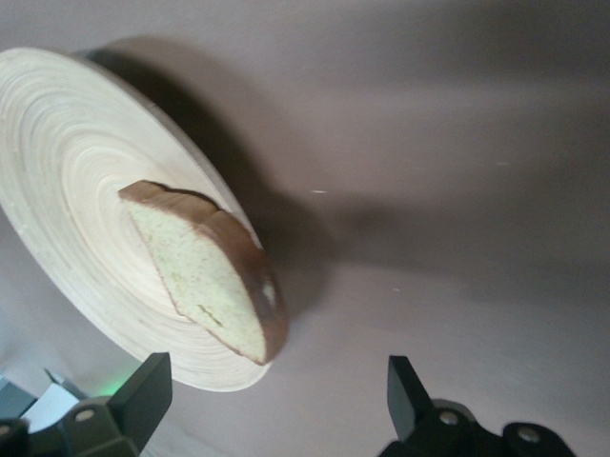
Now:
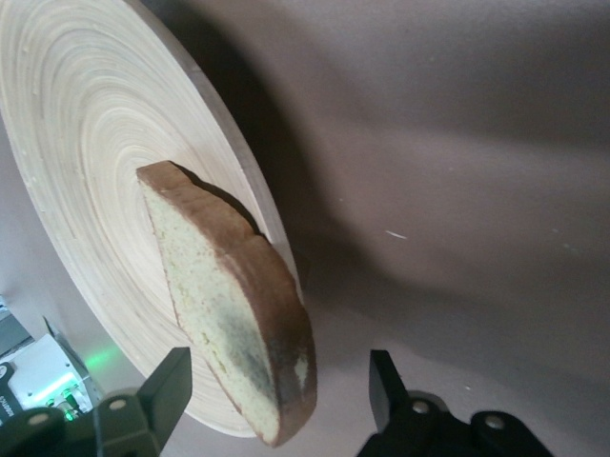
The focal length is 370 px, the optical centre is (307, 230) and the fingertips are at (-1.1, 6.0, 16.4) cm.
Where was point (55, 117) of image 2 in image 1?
[36, 168]
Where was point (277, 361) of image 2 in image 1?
[250, 287]
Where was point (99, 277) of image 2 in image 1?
[100, 298]
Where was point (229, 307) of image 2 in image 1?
[211, 265]
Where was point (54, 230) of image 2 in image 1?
[51, 267]
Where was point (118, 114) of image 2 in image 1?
[92, 153]
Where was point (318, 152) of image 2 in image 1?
[251, 146]
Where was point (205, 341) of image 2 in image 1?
[201, 310]
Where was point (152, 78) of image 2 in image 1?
[117, 119]
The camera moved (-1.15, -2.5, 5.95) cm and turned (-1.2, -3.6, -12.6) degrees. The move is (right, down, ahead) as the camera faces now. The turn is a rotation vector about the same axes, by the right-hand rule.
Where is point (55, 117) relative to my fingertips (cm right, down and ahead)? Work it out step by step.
Same point in image 1: (36, 168)
Lens distortion: small
With the camera's turn undone = (36, 168) rotated by (1.2, 3.6, 12.6) degrees = (89, 110)
Shift in x = 89 - 55 = 34 px
Pixels from centre = 89 - 307 = -218 px
Depth = (focal length * move right - pixels from centre * move ahead) / shift = (370 * (-1.15) - (-218) * 5.95) / 34 = (-425.5 - (-1297.1)) / 34 = 871.6 / 34 = 25.6 cm
Right of the camera ≈ -17.6 cm
Down from the camera ≈ -7.9 cm
Offset = (right, down, depth) - fingertips = (-17.6, -7.9, 25.6) - (-1.1, 6.0, 16.4) = (-16.5, -13.9, 9.2) cm
Between the fingers? no
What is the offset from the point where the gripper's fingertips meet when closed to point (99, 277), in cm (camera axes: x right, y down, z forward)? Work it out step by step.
Same point in image 1: (100, 298)
Lens distortion: small
With the camera's turn undone = (100, 298) rotated by (1.2, 3.6, 12.6) degrees = (121, 245)
Shift in y = 245 - 277 = -32 px
Pixels from centre = 245 - 230 = 15 px
Depth = (focal length * move down - pixels from centre * move ahead) / shift = (370 * (-2.5) - 15 * 5.95) / (-32) = (-925 - 89.25) / (-32) = -1014.25 / (-32) = 31.7 cm
Right of the camera ≈ -18.0 cm
Down from the camera ≈ 4.1 cm
Offset = (right, down, depth) - fingertips = (-18.0, 4.1, 31.7) - (-1.1, 6.0, 16.4) = (-16.9, -1.9, 15.3) cm
Between the fingers? no
